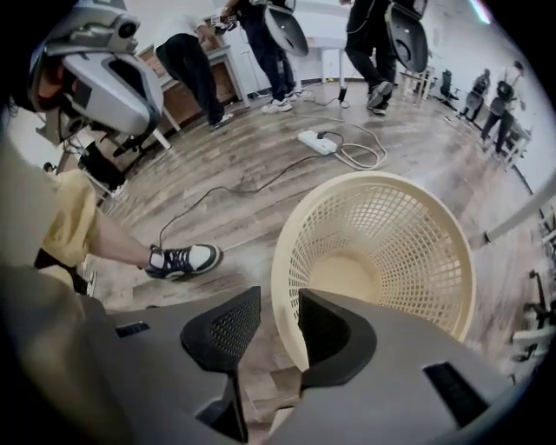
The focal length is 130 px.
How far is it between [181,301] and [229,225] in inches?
14.03

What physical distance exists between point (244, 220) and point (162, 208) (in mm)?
638

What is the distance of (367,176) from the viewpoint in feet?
0.52

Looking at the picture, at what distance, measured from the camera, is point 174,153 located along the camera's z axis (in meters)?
1.07

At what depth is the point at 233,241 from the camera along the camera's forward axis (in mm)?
457

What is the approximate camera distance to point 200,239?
1.610 feet

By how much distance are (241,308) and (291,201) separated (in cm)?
43.2

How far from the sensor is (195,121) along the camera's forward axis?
1571 millimetres

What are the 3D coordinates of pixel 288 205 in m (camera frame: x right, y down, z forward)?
(0.036, -0.068, 0.476)

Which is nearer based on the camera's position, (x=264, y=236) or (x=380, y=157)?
(x=264, y=236)

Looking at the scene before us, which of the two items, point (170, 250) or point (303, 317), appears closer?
point (303, 317)

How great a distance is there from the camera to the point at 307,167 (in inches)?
21.72

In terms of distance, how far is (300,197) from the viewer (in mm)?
482

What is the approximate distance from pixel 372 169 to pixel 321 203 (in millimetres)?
515

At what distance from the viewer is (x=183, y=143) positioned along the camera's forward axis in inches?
44.27

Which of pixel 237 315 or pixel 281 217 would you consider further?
pixel 281 217

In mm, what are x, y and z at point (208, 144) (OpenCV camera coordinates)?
(-590, -661, 912)

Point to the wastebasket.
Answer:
(382, 244)
